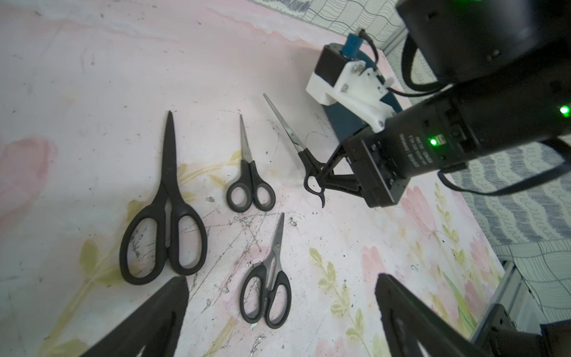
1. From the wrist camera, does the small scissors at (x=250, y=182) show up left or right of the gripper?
left
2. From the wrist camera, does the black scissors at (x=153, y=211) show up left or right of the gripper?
left
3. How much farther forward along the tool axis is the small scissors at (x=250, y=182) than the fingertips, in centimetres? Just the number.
16
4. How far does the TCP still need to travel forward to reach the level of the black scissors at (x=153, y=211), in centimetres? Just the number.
9
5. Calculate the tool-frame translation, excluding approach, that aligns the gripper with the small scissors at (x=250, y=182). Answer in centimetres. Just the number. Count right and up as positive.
(-4, -4)
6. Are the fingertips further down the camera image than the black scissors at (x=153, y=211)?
yes
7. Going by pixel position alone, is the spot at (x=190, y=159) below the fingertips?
no
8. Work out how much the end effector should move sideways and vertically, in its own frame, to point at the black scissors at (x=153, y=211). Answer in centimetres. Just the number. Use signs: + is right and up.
(-12, -3)
